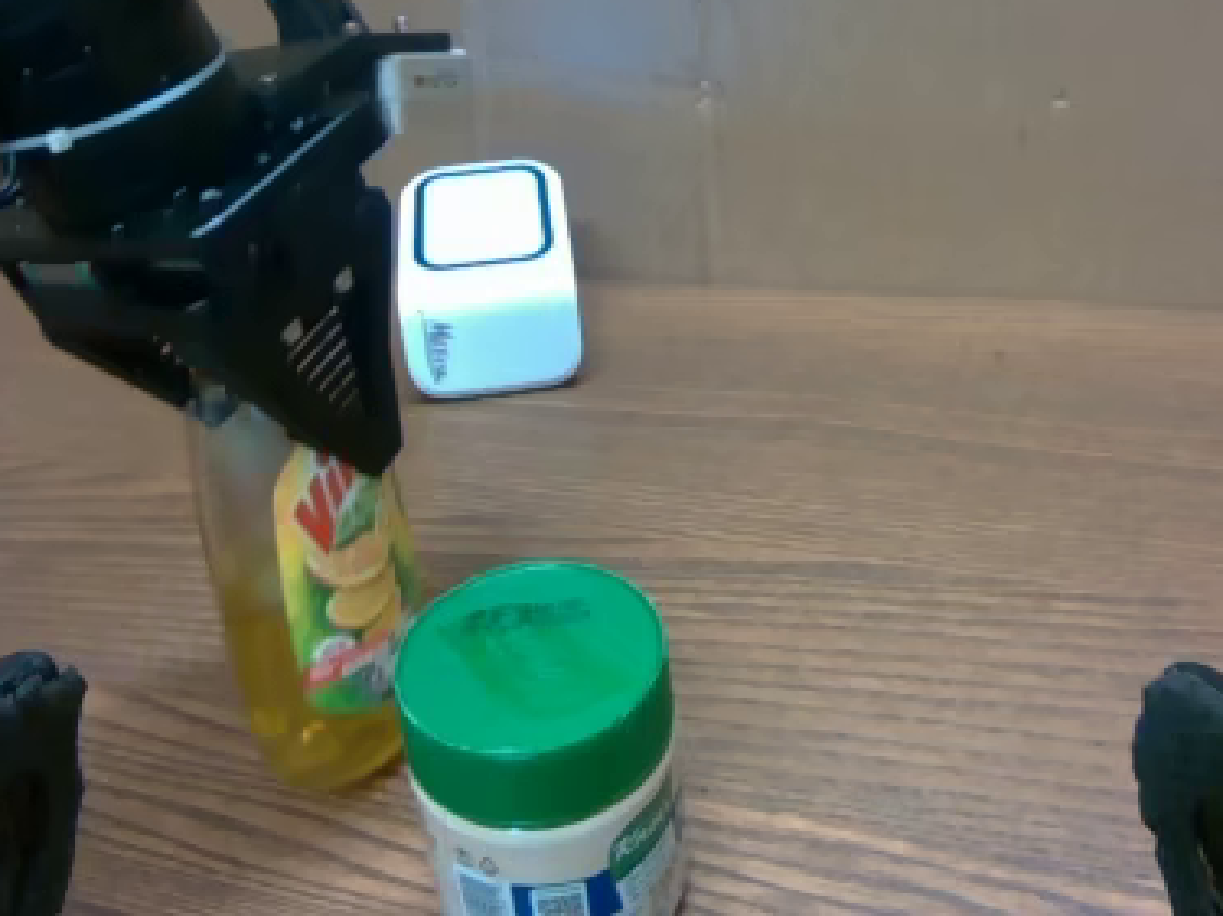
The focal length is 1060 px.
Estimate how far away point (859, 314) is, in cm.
60.3
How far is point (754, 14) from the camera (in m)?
0.584
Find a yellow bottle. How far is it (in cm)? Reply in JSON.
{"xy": [304, 529], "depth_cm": 28.6}
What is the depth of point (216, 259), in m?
0.230
